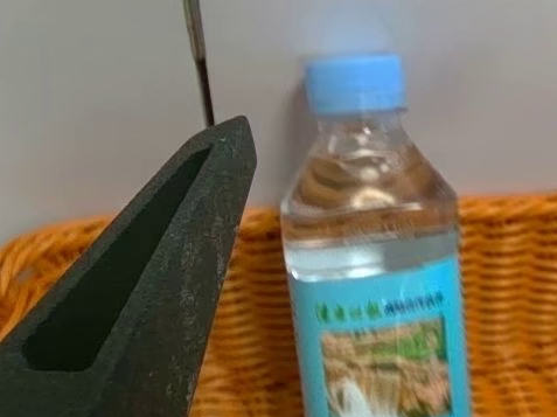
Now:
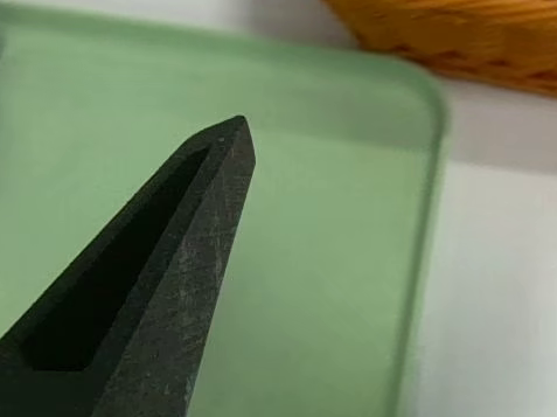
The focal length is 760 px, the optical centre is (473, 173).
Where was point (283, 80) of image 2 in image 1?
out of view
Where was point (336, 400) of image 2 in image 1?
out of view
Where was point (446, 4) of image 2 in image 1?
out of view
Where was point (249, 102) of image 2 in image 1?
out of view
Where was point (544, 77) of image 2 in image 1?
out of view
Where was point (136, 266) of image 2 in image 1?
on the gripper
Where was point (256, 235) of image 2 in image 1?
out of view
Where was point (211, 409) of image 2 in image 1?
out of view
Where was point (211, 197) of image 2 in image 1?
on the gripper
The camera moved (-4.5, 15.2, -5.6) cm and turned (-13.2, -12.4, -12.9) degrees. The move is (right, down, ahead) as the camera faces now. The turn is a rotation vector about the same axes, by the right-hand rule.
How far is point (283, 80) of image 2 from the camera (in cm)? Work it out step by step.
Same point in image 1: out of view, so can't triangulate
Depth by eye ≈ 34.1 cm
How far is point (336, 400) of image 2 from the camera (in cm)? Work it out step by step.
Same point in image 1: out of view, so can't triangulate
Depth by eye ≈ 26.5 cm
